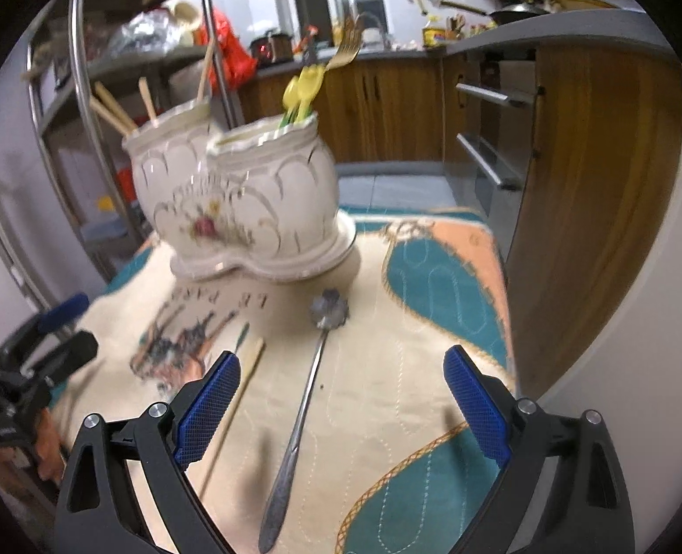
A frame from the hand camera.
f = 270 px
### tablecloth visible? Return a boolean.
true

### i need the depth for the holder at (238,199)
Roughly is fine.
6 inches

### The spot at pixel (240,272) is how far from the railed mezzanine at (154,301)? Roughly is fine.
railed mezzanine not found

